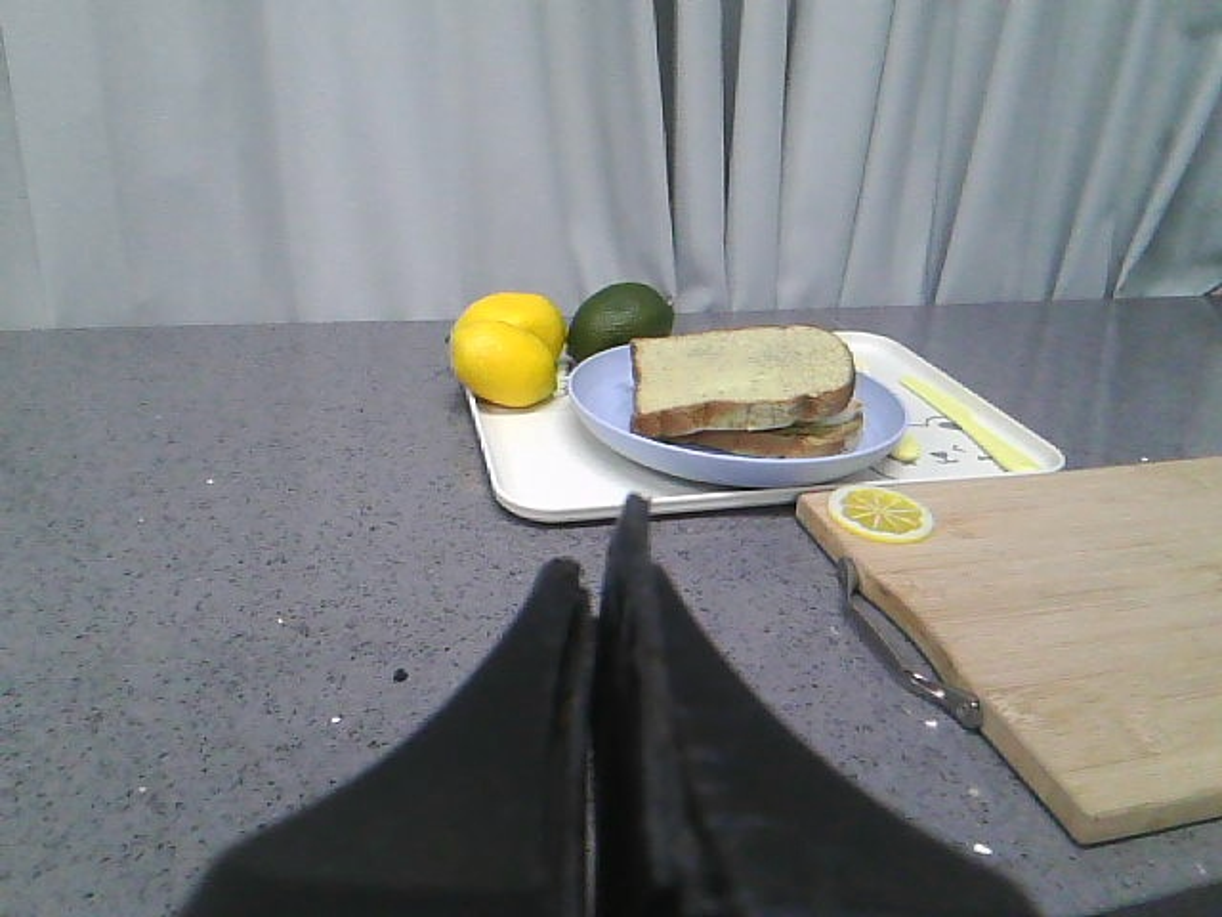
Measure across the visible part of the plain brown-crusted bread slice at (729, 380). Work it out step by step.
Actual span ≈ 13.6 cm
Opposite edges: (635, 387), (852, 371)
Span in pixels = sqrt((852 - 635)^2 + (387 - 371)^2) = 218 px
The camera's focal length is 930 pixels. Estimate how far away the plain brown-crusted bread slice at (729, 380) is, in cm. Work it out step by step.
Distance from the camera = focal length * actual span / span in pixels = 930 * 13.6 / 218 = 58.0 cm
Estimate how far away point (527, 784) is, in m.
0.069
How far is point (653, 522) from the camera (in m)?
0.535
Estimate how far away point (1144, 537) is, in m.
0.522
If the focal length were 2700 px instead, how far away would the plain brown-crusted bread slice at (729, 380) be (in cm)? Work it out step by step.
Distance from the camera = focal length * actual span / span in pixels = 2700 * 13.6 / 218 = 168.4 cm
